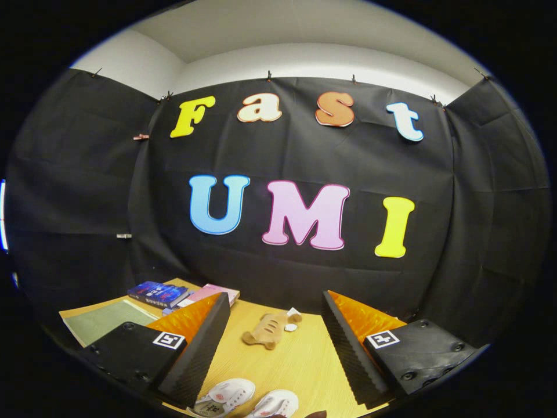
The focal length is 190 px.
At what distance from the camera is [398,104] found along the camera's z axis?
2.241 ft

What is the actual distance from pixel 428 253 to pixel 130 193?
170.8 centimetres

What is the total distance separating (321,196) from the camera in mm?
763

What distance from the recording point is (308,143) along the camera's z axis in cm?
77.7

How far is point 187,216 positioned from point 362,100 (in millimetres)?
1116

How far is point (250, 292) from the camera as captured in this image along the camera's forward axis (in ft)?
2.67

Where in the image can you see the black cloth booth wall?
[77,191]

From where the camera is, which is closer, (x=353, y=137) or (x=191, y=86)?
(x=353, y=137)

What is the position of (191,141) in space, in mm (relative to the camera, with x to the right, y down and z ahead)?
(-480, -431, 921)

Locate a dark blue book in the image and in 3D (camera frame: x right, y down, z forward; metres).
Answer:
(157,293), at (-0.492, 0.384, 0.582)

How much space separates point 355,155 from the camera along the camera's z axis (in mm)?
737

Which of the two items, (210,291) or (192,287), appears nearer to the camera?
(210,291)

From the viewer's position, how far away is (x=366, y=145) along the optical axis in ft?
2.38

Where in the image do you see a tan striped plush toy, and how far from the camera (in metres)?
(267,331), 0.471 metres

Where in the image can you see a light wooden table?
(303,359)

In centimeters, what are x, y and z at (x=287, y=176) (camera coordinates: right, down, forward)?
(3.8, -15.7, 79.6)

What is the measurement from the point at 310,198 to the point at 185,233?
0.67 meters

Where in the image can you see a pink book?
(213, 289)

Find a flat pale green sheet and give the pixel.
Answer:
(106, 322)

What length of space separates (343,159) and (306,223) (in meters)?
0.35

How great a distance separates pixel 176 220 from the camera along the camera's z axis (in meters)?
0.93

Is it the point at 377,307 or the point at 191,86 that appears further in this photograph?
the point at 191,86

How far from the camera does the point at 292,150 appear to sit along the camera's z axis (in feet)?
2.60
